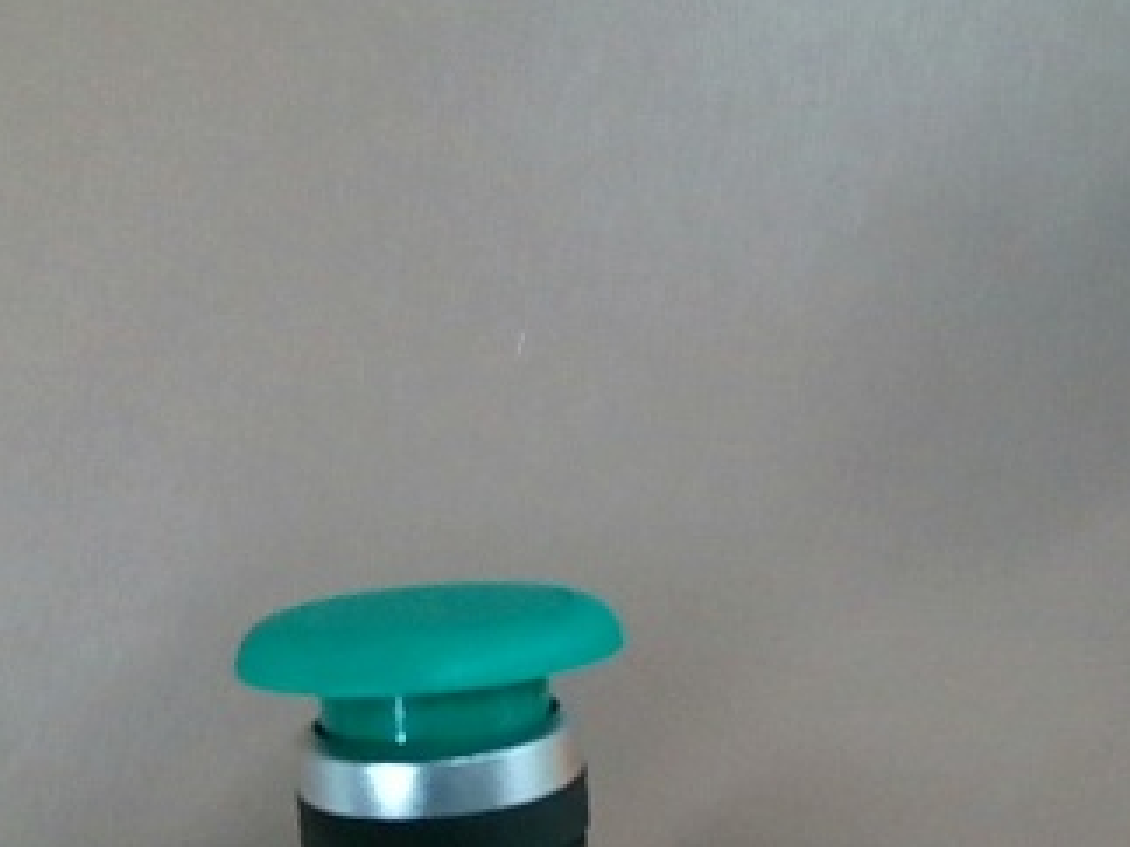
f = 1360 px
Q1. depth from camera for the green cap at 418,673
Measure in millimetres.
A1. 132 millimetres

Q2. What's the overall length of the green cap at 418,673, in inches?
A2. 1.4 inches

